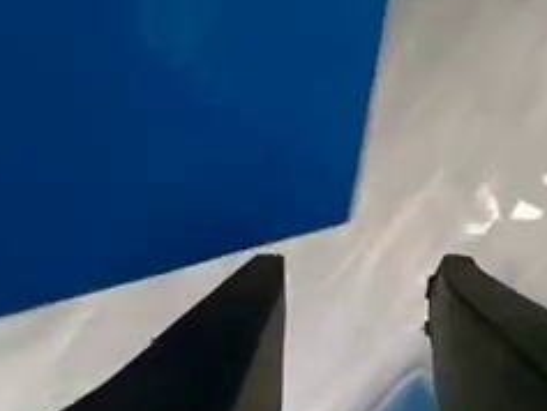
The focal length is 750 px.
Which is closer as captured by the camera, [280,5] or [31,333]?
[280,5]

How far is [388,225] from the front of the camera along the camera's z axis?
0.590 ft

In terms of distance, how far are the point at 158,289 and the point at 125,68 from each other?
0.075 metres

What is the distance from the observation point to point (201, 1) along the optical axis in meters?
0.079

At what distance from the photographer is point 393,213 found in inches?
7.01

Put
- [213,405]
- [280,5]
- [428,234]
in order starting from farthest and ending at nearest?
[428,234] > [280,5] > [213,405]

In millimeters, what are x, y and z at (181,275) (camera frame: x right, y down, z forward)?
(-18, 14, 148)

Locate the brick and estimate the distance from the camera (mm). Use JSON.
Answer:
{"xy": [63, 118], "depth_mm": 77}

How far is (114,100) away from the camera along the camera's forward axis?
3.14 inches

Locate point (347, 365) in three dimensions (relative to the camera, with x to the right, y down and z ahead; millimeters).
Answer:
(20, 44, 209)

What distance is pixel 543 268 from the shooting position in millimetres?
251

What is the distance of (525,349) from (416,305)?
0.140 meters

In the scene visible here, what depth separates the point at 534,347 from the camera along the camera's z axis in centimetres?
7.5

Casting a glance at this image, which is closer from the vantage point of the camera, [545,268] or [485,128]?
[485,128]

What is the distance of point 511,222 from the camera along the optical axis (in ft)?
0.714

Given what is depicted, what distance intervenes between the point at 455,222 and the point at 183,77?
130mm

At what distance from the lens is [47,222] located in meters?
0.082

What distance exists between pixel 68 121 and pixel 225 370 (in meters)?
0.030
